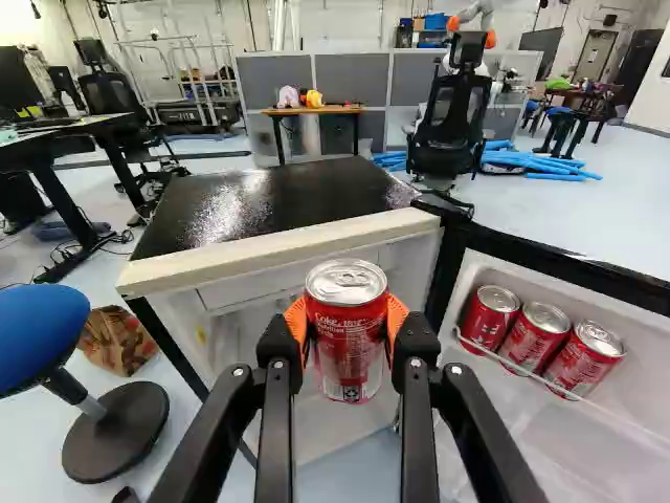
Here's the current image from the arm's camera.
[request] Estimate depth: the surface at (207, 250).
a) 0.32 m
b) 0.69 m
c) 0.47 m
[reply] a) 0.32 m
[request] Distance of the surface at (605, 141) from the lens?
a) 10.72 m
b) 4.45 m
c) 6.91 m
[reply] b) 4.45 m
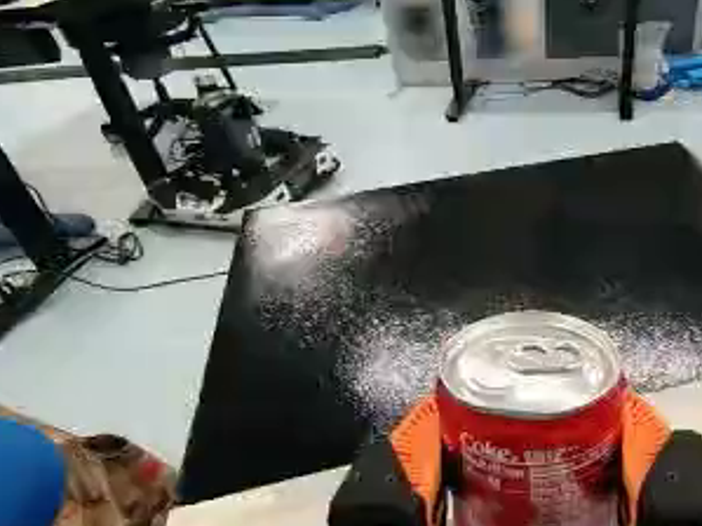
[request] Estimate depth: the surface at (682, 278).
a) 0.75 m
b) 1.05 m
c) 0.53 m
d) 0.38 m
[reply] d) 0.38 m
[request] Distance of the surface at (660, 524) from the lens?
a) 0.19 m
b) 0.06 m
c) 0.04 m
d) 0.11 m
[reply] d) 0.11 m
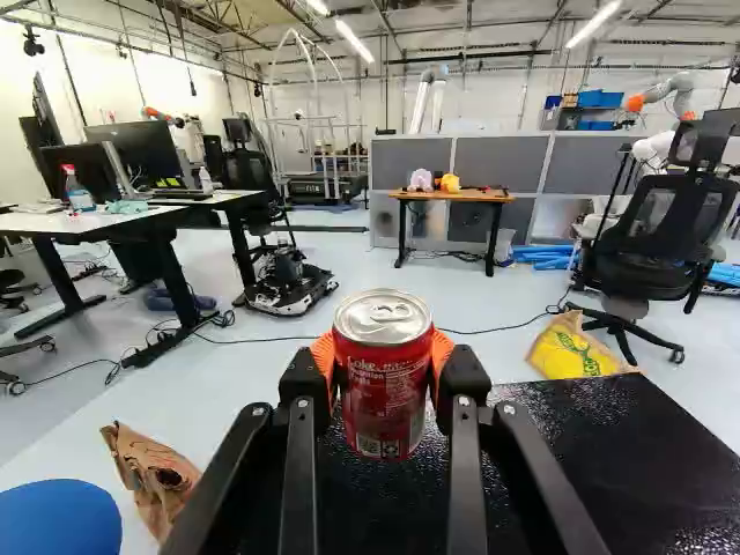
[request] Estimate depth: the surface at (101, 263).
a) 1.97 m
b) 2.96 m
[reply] b) 2.96 m
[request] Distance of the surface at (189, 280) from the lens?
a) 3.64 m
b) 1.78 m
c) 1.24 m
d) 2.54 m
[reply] d) 2.54 m
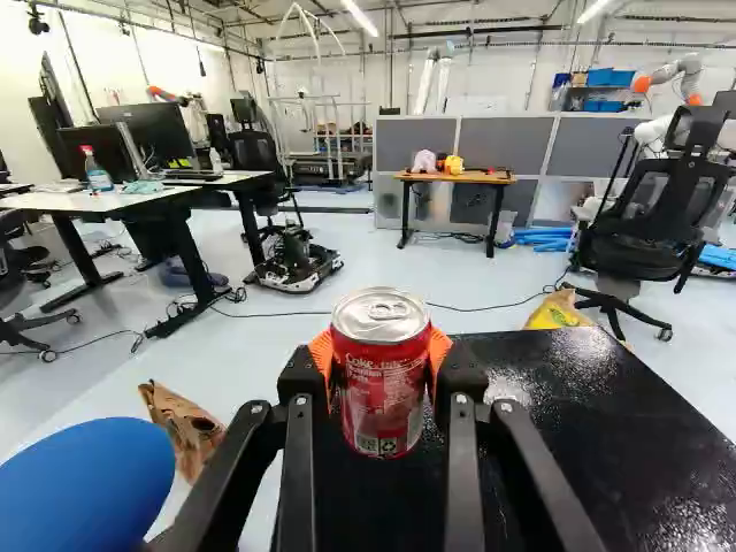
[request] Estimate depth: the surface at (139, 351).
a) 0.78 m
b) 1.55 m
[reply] b) 1.55 m
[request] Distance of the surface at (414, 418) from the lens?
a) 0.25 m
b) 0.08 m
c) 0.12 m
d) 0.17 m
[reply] d) 0.17 m
